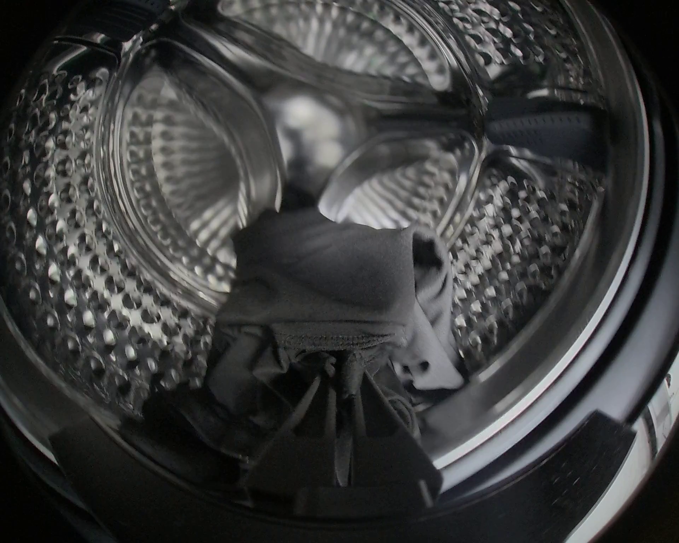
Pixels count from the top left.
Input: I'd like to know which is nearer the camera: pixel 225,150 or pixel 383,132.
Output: Between pixel 225,150 and pixel 383,132, the lens is nearest to pixel 225,150.
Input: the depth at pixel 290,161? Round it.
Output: From the viewpoint of this photo, pixel 290,161 is 15 centimetres away.
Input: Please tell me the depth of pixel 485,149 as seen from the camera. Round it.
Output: Pixel 485,149 has a depth from the camera of 20 centimetres.
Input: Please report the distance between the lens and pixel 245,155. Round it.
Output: Looking through the camera, pixel 245,155 is about 14 centimetres away.
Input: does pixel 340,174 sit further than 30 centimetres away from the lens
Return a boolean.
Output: false
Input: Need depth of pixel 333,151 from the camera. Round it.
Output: Pixel 333,151 has a depth from the camera of 16 centimetres.
